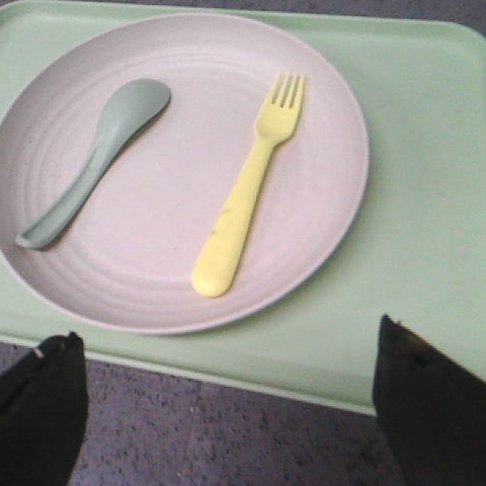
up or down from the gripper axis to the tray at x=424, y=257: down
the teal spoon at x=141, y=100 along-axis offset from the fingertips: 23.8 cm
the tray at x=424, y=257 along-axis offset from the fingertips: 15.3 cm
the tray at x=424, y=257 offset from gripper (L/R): 10.8 cm to the right
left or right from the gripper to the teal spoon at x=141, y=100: left
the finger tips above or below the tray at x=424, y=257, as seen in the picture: below
